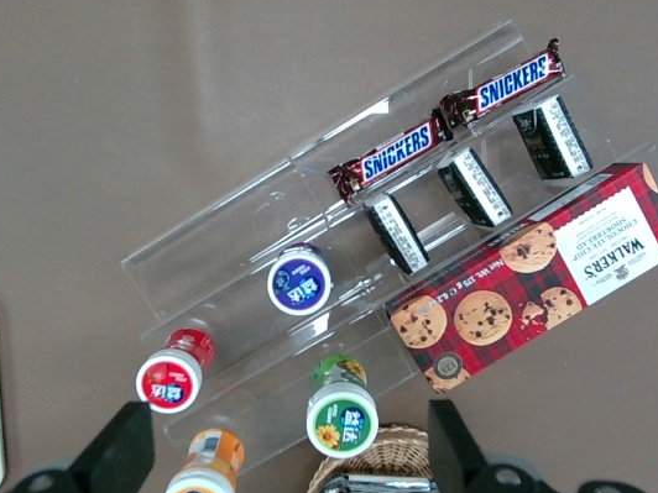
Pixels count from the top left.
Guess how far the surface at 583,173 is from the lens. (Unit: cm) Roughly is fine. 43 cm, roughly.
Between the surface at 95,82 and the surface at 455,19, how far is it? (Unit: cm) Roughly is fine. I'd say 41 cm.
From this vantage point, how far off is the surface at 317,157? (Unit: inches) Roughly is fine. 22 in from the camera.
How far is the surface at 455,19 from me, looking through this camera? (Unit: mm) About 548 mm from the camera.
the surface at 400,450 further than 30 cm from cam Yes.
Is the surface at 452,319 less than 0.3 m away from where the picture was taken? No.
